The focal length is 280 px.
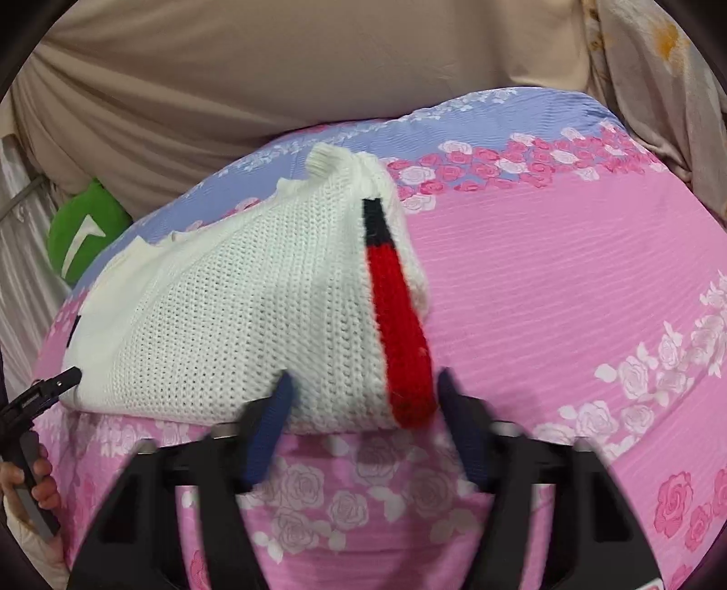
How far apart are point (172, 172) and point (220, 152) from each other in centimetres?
15.2

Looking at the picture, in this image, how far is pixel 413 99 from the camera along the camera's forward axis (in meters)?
0.414

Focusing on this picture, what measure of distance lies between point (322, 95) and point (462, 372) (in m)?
0.515

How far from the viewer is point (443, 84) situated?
0.384 meters

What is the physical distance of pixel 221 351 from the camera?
139 millimetres

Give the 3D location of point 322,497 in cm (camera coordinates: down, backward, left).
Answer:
(9.2, -11.1, 2.0)

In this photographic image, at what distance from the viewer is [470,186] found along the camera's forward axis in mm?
234

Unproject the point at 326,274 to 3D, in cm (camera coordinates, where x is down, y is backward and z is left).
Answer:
(-1.6, -14.2, 2.0)

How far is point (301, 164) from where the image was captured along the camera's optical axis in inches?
14.51

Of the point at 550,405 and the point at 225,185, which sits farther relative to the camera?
the point at 225,185

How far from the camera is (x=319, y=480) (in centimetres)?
11.8

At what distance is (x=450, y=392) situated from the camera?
99mm

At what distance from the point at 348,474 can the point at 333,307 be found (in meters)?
0.081

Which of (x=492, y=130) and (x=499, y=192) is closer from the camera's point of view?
(x=499, y=192)

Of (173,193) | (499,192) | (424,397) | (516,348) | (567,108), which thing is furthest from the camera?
(173,193)

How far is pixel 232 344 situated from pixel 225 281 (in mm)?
46

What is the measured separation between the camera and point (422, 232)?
20.8 centimetres

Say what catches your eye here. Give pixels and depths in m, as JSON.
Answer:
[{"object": "sweater", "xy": [236, 317], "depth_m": 0.147}]
